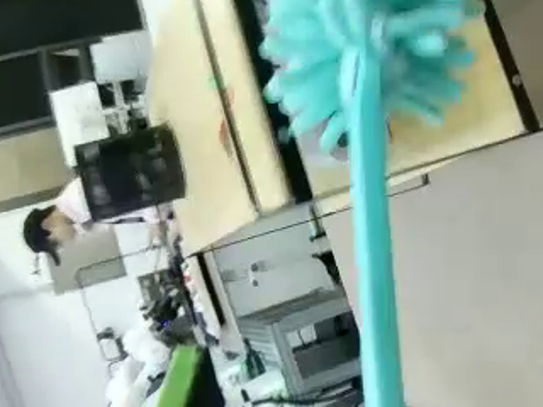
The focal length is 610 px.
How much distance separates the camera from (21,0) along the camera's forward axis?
5.76 metres

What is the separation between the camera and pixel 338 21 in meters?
0.12

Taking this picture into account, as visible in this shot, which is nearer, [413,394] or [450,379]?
[450,379]

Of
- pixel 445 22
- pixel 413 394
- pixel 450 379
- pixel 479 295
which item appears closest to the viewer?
pixel 445 22

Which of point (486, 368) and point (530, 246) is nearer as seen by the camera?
point (530, 246)

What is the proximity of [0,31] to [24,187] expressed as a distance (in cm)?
159.6

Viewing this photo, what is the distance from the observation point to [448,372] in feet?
2.98

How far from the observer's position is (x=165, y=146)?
2.005ft

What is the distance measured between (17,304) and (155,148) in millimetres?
5728

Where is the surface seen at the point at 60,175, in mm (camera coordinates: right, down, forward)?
(-2179, -257, 6047)

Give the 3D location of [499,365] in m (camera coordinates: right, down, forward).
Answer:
(0.304, 0.226, 0.775)

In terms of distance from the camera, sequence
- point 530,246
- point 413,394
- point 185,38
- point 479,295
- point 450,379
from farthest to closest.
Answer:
point 413,394, point 450,379, point 479,295, point 530,246, point 185,38

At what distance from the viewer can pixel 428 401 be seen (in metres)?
1.00

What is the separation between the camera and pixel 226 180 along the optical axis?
1.451 ft

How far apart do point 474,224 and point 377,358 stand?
0.67 metres

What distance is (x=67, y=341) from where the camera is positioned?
579.3 centimetres

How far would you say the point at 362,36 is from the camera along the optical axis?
0.391ft

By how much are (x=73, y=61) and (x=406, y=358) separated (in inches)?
223.61

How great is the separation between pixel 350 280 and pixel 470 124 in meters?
0.73

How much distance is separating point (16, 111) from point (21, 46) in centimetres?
65.5

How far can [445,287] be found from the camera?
2.793 ft

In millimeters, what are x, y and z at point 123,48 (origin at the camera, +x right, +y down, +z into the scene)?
(-1231, -1232, 4777)
